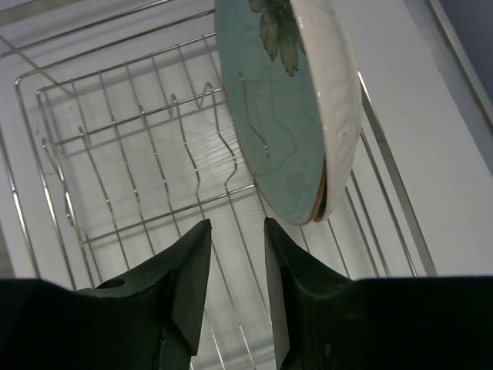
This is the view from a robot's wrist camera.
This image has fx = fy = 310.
distance gripper fingertips→the round brown-rimmed petal-patterned plate at pixel column 285, row 116? Roughly is fine. Tell me briefly.
Answer: Around 95 mm, I'd say.
